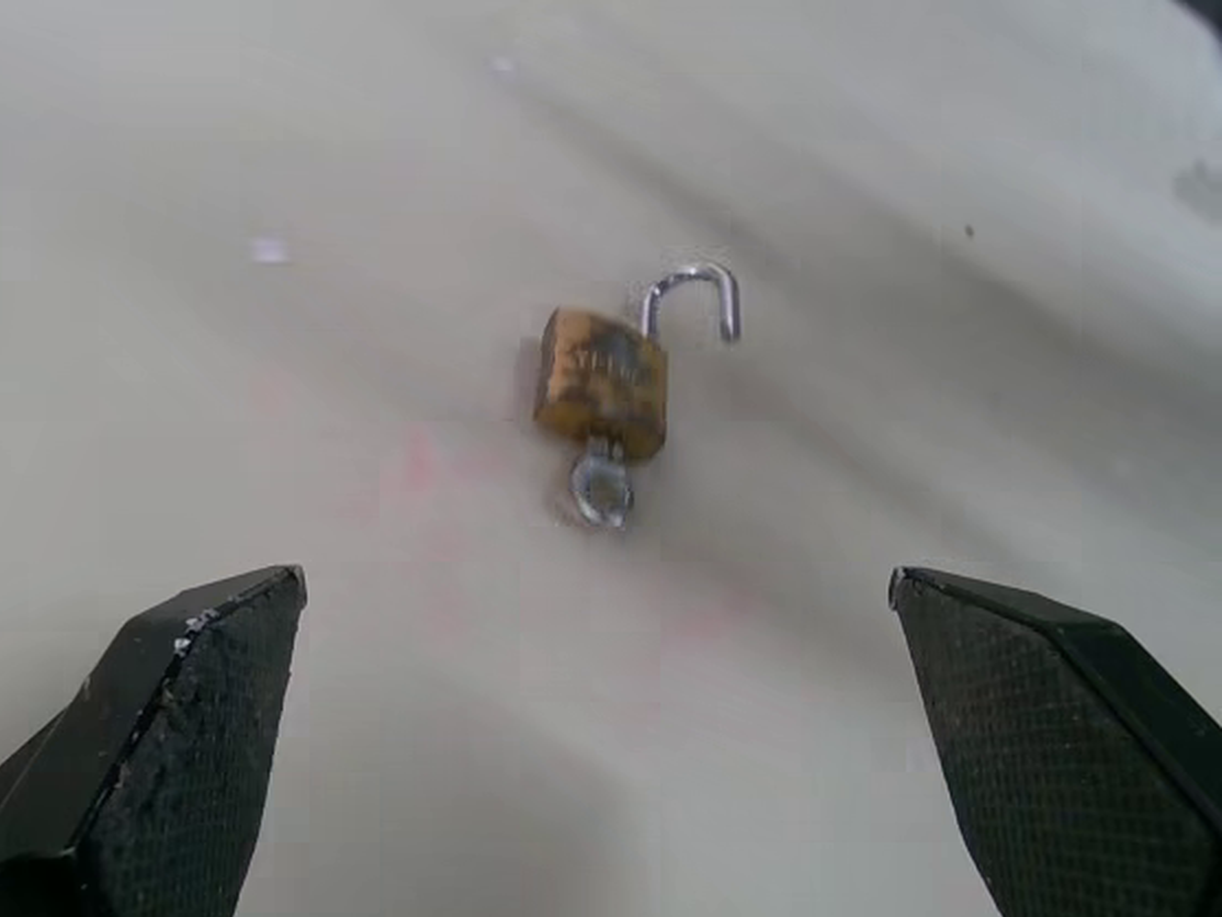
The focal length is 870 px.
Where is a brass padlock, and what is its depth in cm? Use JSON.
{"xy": [600, 395], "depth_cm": 15.1}
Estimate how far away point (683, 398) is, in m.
0.162
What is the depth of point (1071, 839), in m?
0.069
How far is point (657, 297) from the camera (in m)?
0.174
